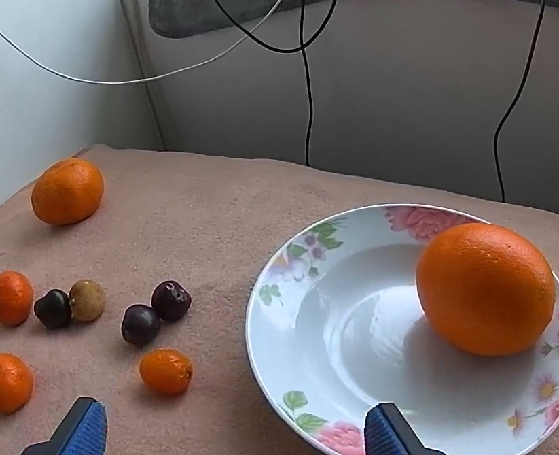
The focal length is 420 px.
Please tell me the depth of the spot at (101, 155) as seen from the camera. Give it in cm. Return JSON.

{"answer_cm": 48.5}

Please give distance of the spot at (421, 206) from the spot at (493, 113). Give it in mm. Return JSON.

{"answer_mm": 221}

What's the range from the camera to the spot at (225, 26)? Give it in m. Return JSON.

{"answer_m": 0.487}

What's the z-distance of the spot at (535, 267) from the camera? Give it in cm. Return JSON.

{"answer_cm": 16.8}

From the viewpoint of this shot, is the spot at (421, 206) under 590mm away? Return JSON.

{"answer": true}

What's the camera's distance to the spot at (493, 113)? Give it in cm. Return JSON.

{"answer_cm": 39.7}

